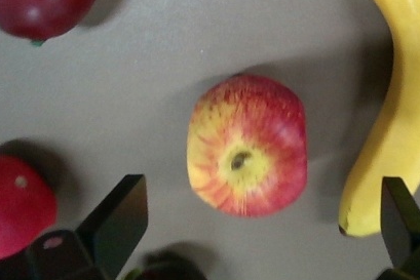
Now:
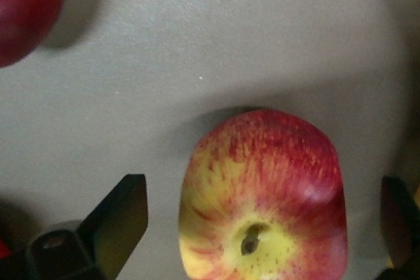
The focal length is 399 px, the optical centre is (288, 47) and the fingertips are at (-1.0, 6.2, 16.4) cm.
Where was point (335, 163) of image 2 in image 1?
[300, 110]
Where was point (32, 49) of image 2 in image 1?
[75, 25]
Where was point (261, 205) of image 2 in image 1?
[246, 135]
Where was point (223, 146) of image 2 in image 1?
[219, 95]
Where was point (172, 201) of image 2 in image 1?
[176, 148]
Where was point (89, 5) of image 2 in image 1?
out of view
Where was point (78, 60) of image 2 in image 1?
[106, 35]
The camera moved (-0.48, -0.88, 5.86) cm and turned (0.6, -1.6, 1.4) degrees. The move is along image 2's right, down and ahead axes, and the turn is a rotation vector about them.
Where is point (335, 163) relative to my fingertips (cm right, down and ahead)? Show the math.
Same point in image 1: (300, 110)
Lens distortion: small
Without the rotation = (300, 110) rotated by (-0.6, 1.6, -1.4) degrees = (313, 114)
Shift in y = 114 - 163 = -49 px
Pixels from centre = 114 - 47 = 67 px
Depth = (focal length * move down - pixels from centre * move ahead) / shift = (399 * (-0.88) - 67 * 5.86) / (-49) = (-351.12 - 392.62) / (-49) = -743.74 / (-49) = 15.2 cm
Right of the camera = (x - centre x) * depth / focal length = (335 - 288) * 15.2 / 399 = 1.8 cm
Down from the camera = (y - centre y) * depth / focal length = (163 - 47) * 15.2 / 399 = 4.4 cm
Offset = (right, down, depth) - fingertips = (1.8, 4.4, 15.2) - (-1.0, 6.2, 16.4) = (2.8, -1.8, -1.2) cm
Is that point where the fingertips would close? no
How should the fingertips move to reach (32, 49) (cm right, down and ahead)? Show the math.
Same point in image 1: (75, 25)
Lens distortion: small
Without the rotation = (75, 25) rotated by (-0.6, 1.6, -1.4) degrees = (89, 34)
Shift in x = 89 - 32 = 57 px
Pixels from centre = 89 - 288 = -199 px
Depth = (focal length * move right - pixels from centre * move ahead) / shift = (399 * (-0.48) - (-199) * 5.86) / 57 = (-191.52 - (-1166.14)) / 57 = 974.62 / 57 = 17.1 cm
Right of the camera: about -11.1 cm
Down from the camera: about 0.1 cm
Offset = (right, down, depth) - fingertips = (-11.1, 0.1, 17.1) - (-1.0, 6.2, 16.4) = (-10.1, -6.1, 0.7) cm
Is that point where the fingertips would close? no
